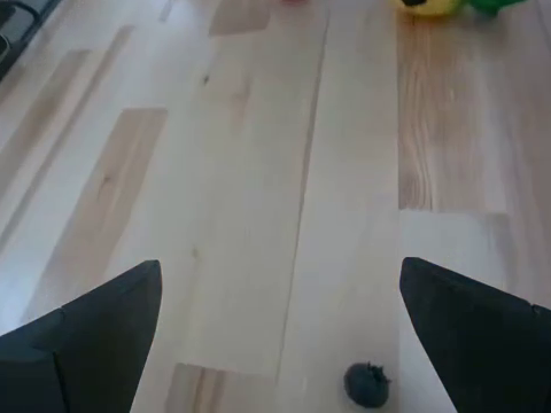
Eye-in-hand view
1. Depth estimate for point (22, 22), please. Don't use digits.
three hundred thirty-seven millimetres
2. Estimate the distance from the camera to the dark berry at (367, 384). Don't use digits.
one hundred thirty-two millimetres
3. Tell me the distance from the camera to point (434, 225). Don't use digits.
one hundred sixty-nine millimetres
